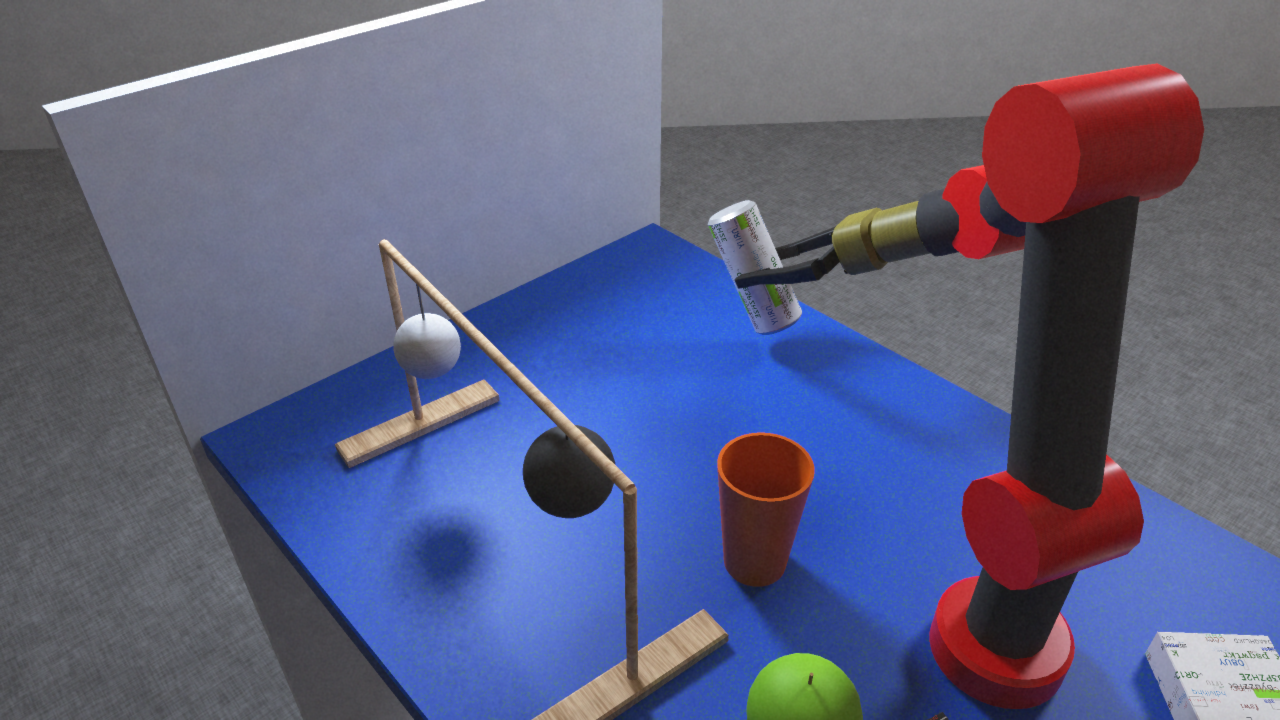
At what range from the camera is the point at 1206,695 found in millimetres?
640

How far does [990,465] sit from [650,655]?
0.382 meters

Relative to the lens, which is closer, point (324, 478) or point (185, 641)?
point (324, 478)

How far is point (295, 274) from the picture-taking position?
88.0 centimetres

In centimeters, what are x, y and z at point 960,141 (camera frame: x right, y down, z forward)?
(107.8, -73.5, 309.7)

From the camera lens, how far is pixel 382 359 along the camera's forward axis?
98.5 cm

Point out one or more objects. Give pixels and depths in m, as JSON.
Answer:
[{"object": "can", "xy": [752, 255], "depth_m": 0.928}, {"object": "cup", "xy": [757, 519], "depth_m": 0.688}]

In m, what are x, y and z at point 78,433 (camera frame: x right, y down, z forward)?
(-1.208, 0.158, 1.980)

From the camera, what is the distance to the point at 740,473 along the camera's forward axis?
0.742m

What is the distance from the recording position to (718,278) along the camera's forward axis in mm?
1106

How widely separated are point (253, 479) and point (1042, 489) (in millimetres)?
665

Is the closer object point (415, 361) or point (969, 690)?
point (969, 690)

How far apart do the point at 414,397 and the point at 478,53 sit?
344 mm

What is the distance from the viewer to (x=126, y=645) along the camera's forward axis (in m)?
1.565

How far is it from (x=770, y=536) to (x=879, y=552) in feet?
0.428

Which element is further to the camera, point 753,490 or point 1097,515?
point 753,490

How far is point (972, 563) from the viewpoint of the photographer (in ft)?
2.518

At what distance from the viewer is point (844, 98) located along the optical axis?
3.177 metres
